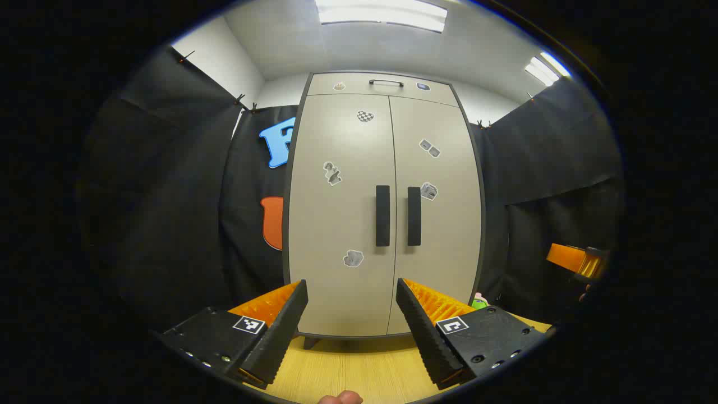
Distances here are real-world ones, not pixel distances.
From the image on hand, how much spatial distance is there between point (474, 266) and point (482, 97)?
6.215 feet

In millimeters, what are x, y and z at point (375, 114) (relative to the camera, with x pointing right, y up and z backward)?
(48, 277, -432)

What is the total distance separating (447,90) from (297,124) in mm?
544

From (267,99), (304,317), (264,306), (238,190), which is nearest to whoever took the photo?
(264,306)

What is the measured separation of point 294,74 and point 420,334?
221.7 cm

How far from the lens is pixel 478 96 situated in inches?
46.51

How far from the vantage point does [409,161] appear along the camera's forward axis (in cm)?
41.6

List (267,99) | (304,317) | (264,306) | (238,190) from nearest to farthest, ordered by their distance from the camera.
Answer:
(264,306)
(304,317)
(238,190)
(267,99)

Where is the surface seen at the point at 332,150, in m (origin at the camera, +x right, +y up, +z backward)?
(-0.061, 0.148, -0.411)

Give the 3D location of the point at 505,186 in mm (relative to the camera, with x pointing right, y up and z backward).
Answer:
(952, 130, -861)

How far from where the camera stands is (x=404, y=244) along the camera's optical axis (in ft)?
1.290

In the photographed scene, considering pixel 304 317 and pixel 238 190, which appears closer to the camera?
pixel 304 317

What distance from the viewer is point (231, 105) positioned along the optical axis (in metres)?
0.695

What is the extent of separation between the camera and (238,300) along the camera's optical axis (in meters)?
0.716

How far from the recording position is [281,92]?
1.301m

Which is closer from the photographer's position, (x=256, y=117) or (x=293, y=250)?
(x=293, y=250)

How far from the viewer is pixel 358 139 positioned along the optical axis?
41.8 cm

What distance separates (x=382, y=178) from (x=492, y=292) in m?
1.178

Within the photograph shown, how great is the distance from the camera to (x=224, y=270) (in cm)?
68.8

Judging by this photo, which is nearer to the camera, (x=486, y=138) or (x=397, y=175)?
(x=397, y=175)

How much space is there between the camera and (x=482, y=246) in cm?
39.6

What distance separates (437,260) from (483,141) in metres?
1.057

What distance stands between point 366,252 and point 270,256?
25.33 inches
